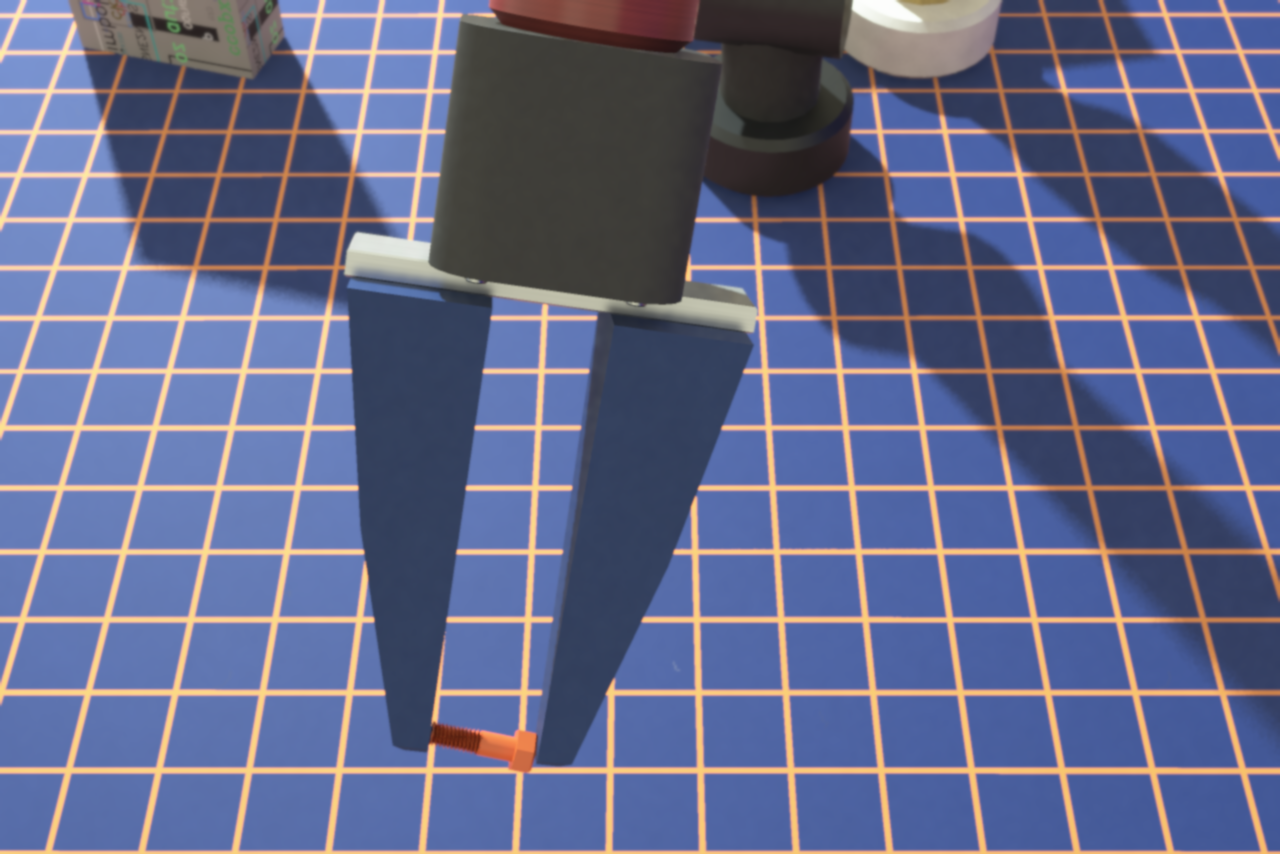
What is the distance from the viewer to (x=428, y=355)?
1.152ft

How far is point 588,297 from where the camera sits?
36.0 centimetres

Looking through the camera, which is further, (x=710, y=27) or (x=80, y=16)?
(x=80, y=16)

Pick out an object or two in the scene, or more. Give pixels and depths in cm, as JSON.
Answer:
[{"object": "bolt", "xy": [489, 744], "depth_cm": 39.7}]

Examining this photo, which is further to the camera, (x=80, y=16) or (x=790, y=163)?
(x=80, y=16)

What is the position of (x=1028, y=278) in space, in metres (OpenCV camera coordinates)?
(0.179, -0.068, 0.766)

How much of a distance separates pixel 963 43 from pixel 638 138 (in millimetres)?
553

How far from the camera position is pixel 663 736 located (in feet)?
2.004

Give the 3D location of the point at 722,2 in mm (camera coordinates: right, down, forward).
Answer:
(36, -187, 733)

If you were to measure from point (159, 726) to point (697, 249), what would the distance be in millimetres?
326

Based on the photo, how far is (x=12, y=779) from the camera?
0.600 metres

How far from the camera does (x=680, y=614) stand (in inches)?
25.42

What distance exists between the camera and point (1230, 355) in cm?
73.5

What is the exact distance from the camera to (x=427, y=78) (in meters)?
0.864

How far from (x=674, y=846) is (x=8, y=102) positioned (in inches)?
20.94

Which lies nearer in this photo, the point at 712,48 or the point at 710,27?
the point at 710,27

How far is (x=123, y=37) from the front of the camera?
867 mm

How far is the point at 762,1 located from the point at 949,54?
15.9 cm
